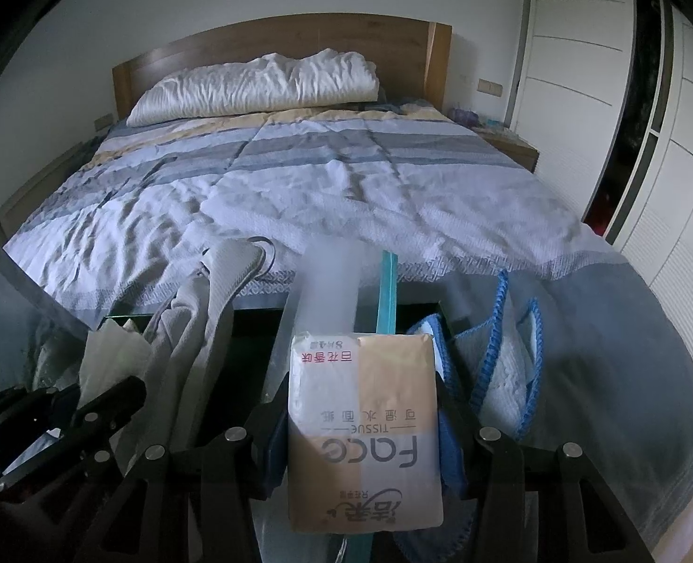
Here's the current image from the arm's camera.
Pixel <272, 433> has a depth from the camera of 7.5 centimeters.
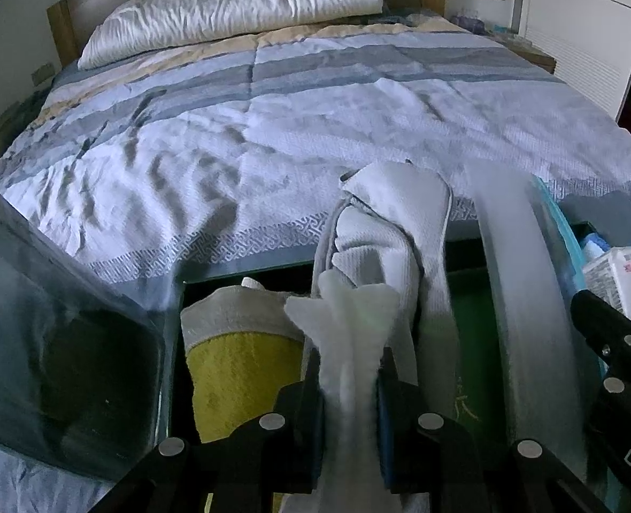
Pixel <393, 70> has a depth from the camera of 50.5 centimeters.
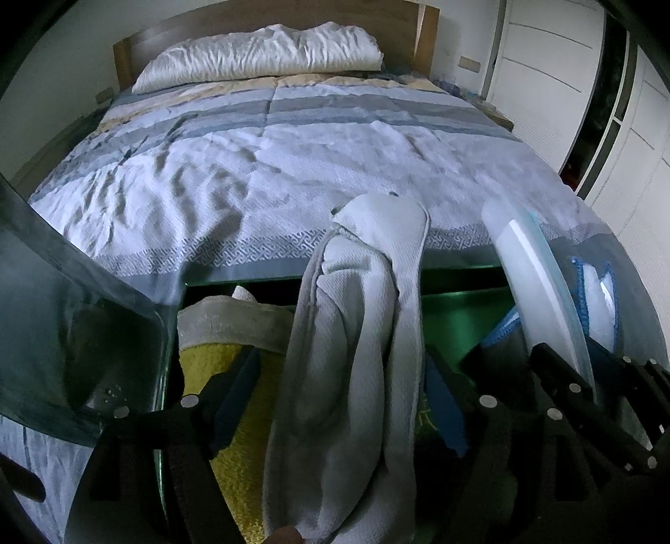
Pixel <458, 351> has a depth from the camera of 17.2 centimeters.
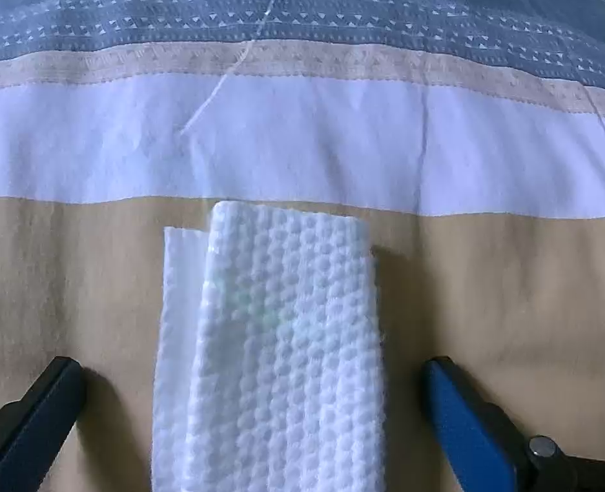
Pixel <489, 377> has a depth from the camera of 10.6 centimeters.
